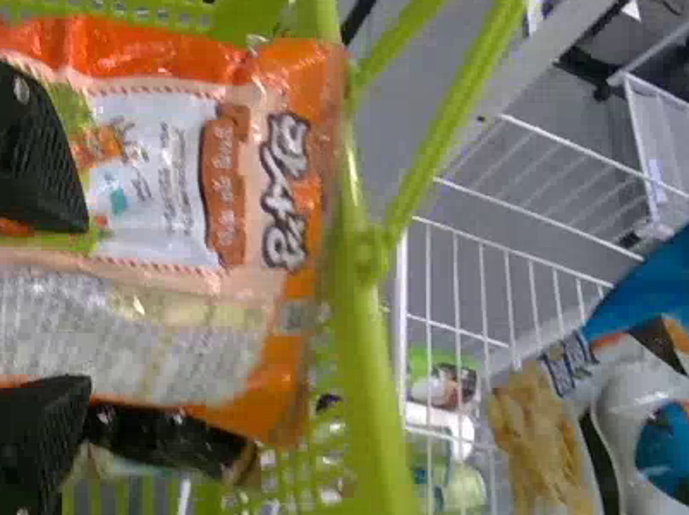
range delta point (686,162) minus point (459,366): 118.2 cm
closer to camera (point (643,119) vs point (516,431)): Point (516,431)
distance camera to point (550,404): 41.0 cm
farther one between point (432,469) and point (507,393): Point (432,469)
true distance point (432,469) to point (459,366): 13.4 cm
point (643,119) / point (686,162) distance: 16.8 cm
